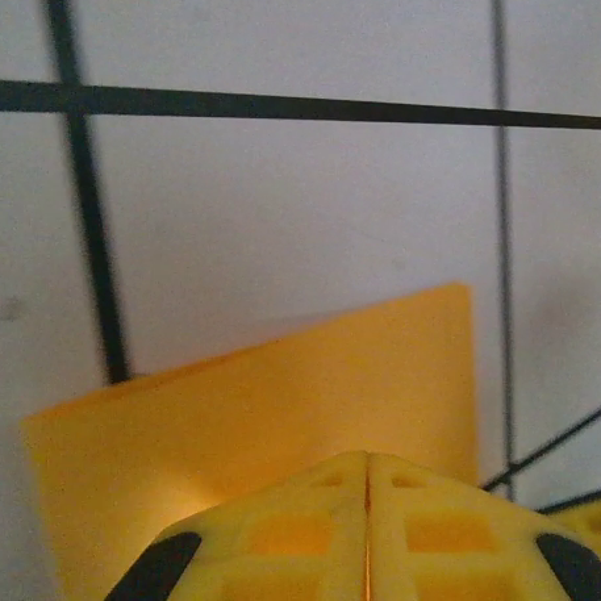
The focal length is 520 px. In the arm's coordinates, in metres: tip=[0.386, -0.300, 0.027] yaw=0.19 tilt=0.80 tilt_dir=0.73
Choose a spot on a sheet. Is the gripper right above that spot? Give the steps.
Sheet: pixel (268, 403)
Spot straight below the gripper: (315, 452)
Offset right in the picture ≈ -0.011 m
Offset up in the picture ≈ 0.012 m
Picture right, in the arm's axes = (cos(yaw), sin(yaw)) = (cos(0.19), sin(0.19)) = (0.982, 0.189)
Picture up, in the arm's axes = (-sin(yaw), cos(yaw)) = (-0.189, 0.982)
Move = offset right · picture right + offset up · picture up = -0.011 · (0.982, 0.189) + 0.012 · (-0.189, 0.982) = (-0.013, 0.010) m
Goal = tip + move = (0.386, -0.300) + (-0.013, 0.010) = (0.373, -0.290) m
Distance to move = √((-0.013)² + 0.010²) = 0.016 m
Lined up (within 0.02 m)? 0.016 < 0.02, so yes
